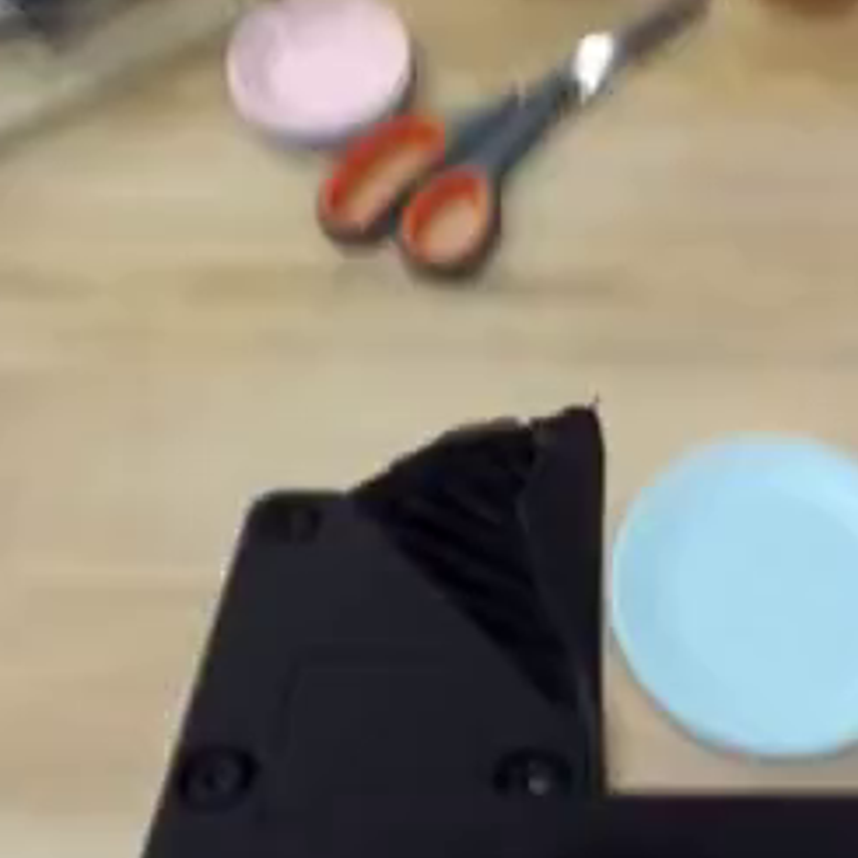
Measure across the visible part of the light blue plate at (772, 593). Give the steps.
Actual size ≈ 11.4 cm
Edge pixels: (777, 436), (777, 758)
Apparent size = 758 − 436 = 322 px
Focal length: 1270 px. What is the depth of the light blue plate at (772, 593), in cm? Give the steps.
Depth = focal length × actual size / apparent size = 1270 × 11.4 / 322 = 45.0 cm
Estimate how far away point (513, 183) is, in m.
0.54
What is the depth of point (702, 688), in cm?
42.7
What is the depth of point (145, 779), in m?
0.42
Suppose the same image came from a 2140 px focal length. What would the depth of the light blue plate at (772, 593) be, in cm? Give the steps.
Depth = focal length × actual size / apparent size = 2140 × 11.4 / 322 = 75.8 cm
